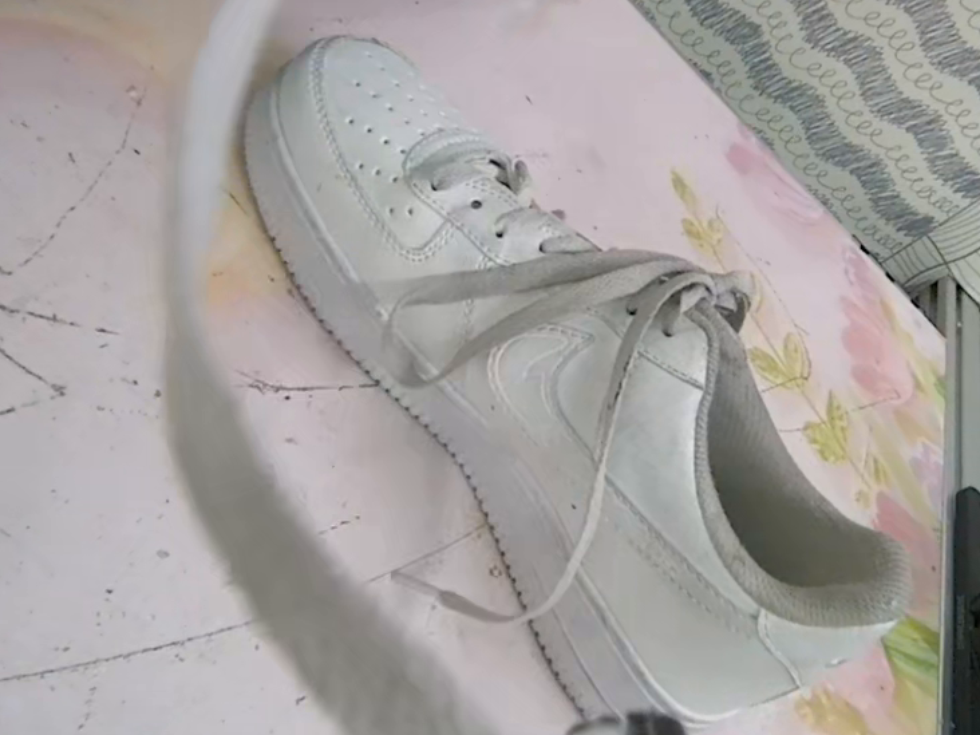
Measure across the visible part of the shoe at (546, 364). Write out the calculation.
Real size ≈ 26.3 cm
Edge pixels: (354, 39), (749, 706)
Apparent size = √((749 - 354)² + (706 - 39)²) = 775 px
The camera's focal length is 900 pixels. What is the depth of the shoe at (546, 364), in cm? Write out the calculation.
Distance from the camera = focal length · real size / apparent size = 900 · 26.3 / 775 = 30.5 cm
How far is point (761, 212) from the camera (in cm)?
59.5
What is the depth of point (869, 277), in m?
0.650
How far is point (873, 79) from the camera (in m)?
0.682
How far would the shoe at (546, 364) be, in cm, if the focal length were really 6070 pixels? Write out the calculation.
Distance from the camera = focal length · real size / apparent size = 6070 · 26.3 / 775 = 206.0 cm
